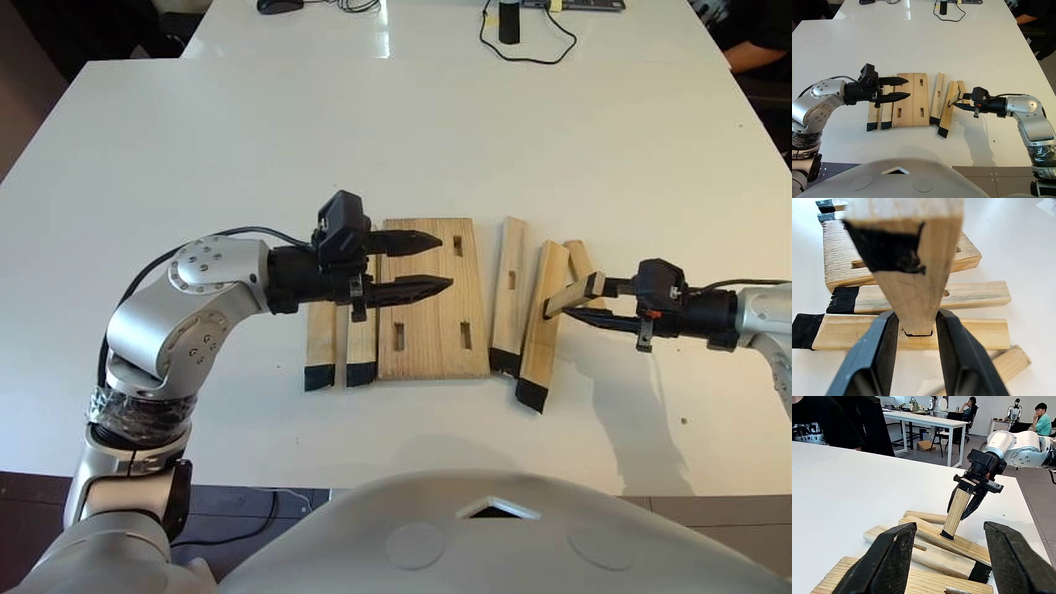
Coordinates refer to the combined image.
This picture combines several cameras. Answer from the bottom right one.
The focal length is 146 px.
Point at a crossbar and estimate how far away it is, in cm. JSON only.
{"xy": [956, 512], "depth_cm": 26.4}
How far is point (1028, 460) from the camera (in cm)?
30.6
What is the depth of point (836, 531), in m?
0.304
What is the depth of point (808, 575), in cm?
22.7
